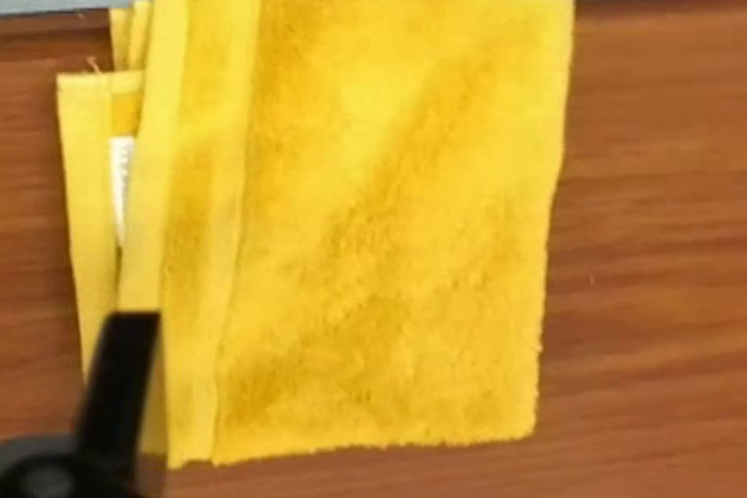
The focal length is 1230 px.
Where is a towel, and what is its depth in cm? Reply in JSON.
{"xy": [345, 86], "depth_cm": 41.5}
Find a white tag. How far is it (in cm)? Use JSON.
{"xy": [121, 145], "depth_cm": 40.9}
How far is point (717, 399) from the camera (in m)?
0.500
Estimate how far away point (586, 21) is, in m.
0.447
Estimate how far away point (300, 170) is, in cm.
41.8
